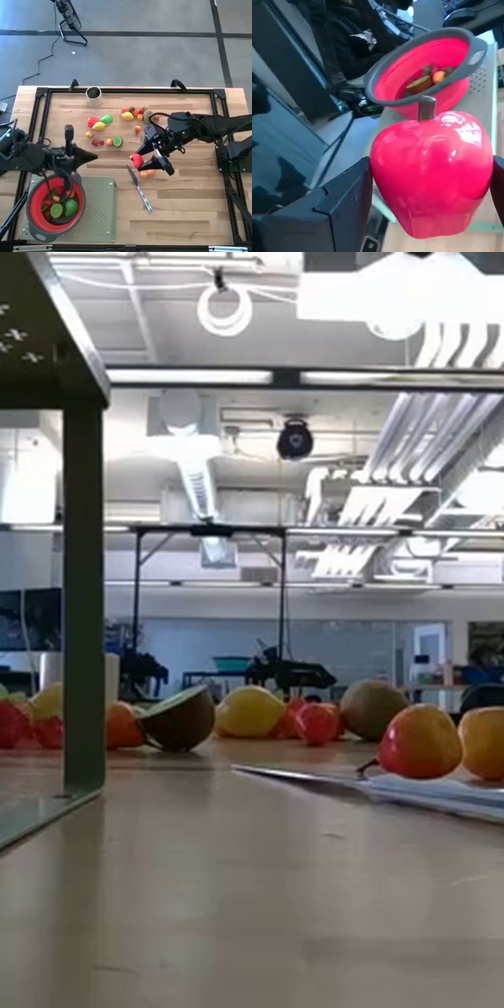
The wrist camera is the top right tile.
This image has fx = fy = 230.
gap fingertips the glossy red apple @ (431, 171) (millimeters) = 25
